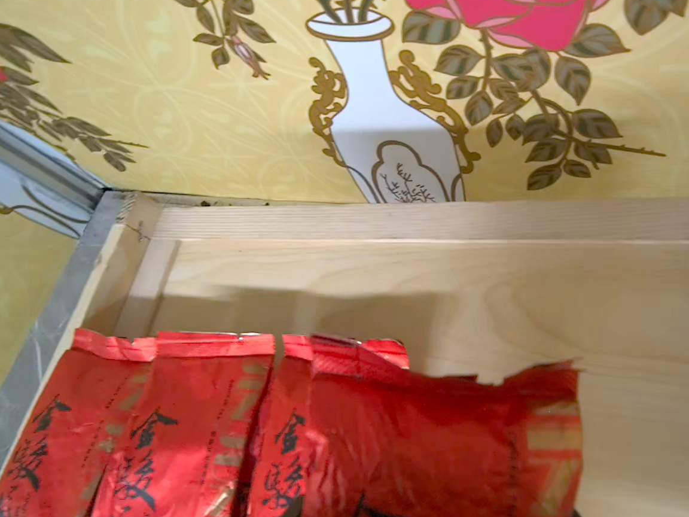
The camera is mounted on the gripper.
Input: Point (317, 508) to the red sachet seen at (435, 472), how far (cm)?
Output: 2.3 cm
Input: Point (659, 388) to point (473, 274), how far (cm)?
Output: 7.8 cm
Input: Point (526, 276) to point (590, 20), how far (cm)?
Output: 17.7 cm
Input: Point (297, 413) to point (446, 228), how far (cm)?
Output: 9.4 cm
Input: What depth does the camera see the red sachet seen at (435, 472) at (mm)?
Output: 72 mm
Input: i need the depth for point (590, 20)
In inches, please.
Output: 9.0 in
